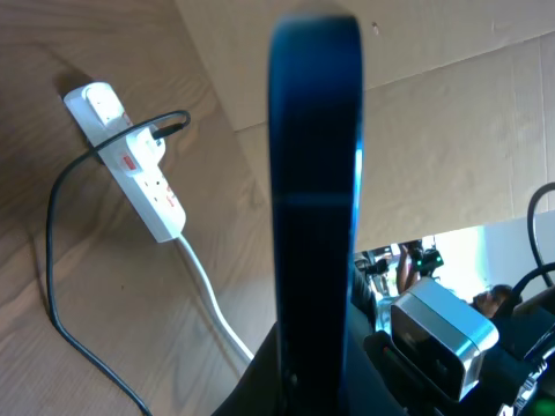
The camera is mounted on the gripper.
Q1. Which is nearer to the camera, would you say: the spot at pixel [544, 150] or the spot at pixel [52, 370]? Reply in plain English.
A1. Comparing the spot at pixel [544, 150] and the spot at pixel [52, 370], the smaller distance from the camera belongs to the spot at pixel [52, 370].

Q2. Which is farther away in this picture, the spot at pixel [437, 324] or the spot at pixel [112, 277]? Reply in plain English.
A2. Of the spot at pixel [437, 324] and the spot at pixel [112, 277], the one with the larger depth is the spot at pixel [112, 277].

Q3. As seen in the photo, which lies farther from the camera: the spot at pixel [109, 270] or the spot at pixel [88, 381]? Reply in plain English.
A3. Between the spot at pixel [109, 270] and the spot at pixel [88, 381], the object deeper in the scene is the spot at pixel [109, 270].

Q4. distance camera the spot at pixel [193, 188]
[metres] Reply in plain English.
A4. The image puts the spot at pixel [193, 188] at a depth of 0.648m.

